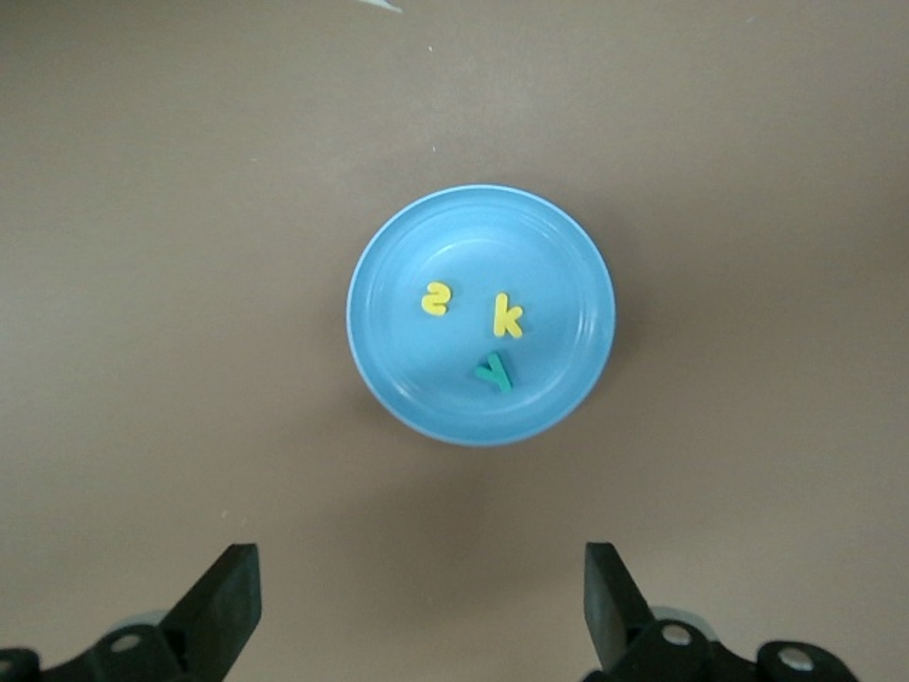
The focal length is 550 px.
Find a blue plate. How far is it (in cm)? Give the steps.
Position in the image: (477, 259)
Opposite edges: (347, 315), (614, 315)
Size in the image = 614 - 347 = 267 px
Physical size ≈ 19.7 cm
Depth = focal length × physical size / size in the image = 550 × 19.7 / 267 = 40.6 cm
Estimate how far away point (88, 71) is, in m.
0.39
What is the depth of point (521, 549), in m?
0.49
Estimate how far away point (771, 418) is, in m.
0.45
